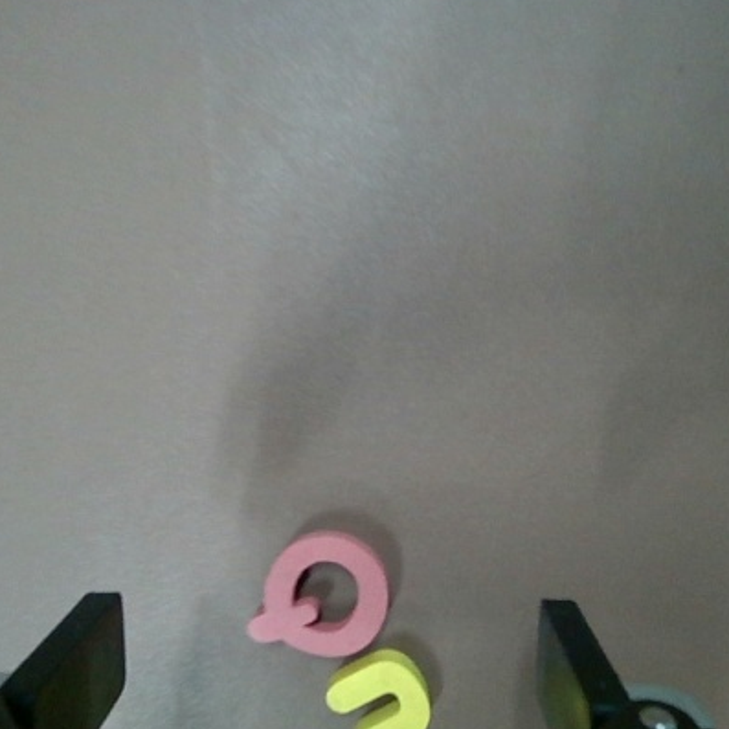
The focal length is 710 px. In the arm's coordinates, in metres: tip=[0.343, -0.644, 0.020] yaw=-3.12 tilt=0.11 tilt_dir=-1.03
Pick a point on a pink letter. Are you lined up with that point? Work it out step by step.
Pink letter: at (287, 619)
Where the gripper would land: (344, 597)
Gap right in the image ~ -0.014 m
Gap up in the image ~ -0.004 m
Image right, in the arm's axes = (cos(yaw), sin(yaw)) = (cos(-3.12), sin(-3.12)) = (-1.000, -0.022)
Image up, in the arm's axes = (-sin(yaw), cos(yaw)) = (0.022, -1.000)
Move = gap right * image right + gap up * image up = -0.014 * (-1.000, -0.022) + (-0.004) * (0.022, -1.000) = (0.014, 0.004) m
Target = tip + move = (0.343, -0.644) + (0.014, 0.004) = (0.357, -0.640) m
Distance to move = sqrt(0.014**2 + 0.004**2) = 0.015 m
Lined up (within 0.02 m)? 0.015 < 0.02, so yes
